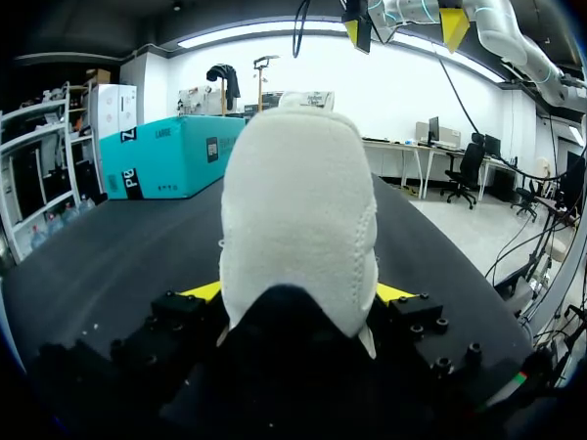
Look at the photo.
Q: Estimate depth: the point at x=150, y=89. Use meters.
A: ~2.259 meters.
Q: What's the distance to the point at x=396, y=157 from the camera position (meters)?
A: ~2.968 meters.
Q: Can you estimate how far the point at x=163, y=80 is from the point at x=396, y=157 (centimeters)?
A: ~434.9 centimeters.
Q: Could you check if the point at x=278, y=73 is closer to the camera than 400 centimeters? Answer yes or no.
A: Yes.
